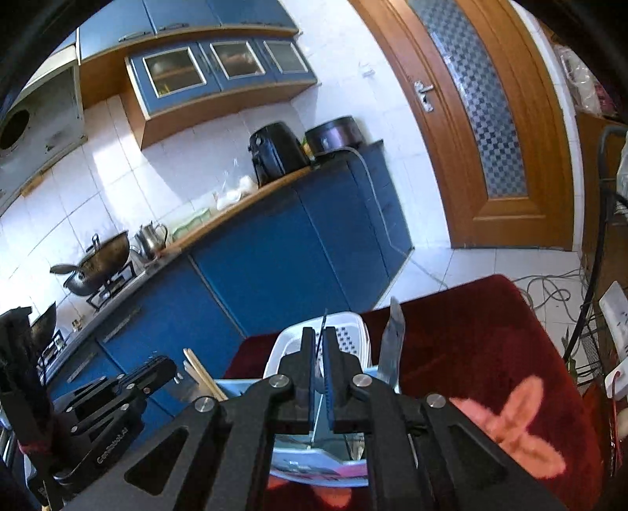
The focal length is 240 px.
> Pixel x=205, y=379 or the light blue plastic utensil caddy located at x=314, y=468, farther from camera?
pixel x=205, y=379
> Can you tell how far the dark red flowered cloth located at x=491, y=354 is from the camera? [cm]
about 23.7 cm
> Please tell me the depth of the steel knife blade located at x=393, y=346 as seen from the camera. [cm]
about 13.7 cm
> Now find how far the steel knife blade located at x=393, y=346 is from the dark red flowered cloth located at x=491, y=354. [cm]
about 21.5 cm
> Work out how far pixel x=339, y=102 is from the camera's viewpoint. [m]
about 1.244 m
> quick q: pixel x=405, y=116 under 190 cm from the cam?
yes
